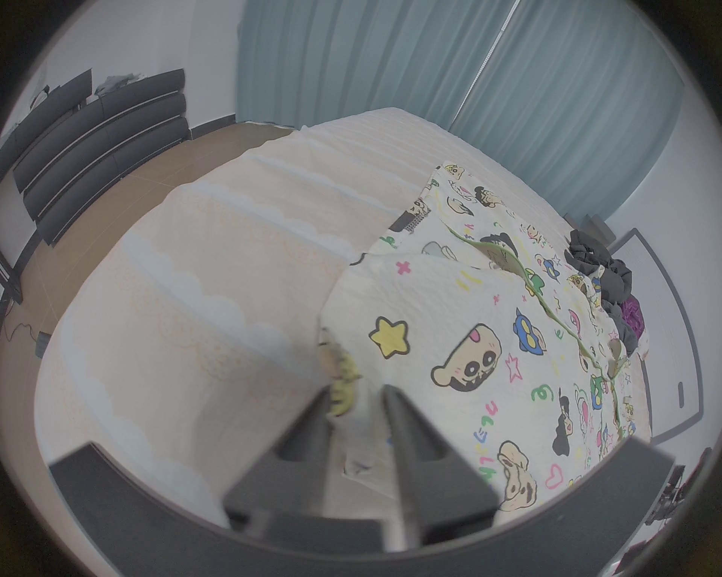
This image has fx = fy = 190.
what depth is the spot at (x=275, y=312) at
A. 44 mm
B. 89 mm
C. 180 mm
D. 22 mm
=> B
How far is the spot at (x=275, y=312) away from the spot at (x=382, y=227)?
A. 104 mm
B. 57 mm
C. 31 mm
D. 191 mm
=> A
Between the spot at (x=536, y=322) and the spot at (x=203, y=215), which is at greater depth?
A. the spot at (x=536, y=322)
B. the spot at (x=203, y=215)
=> A
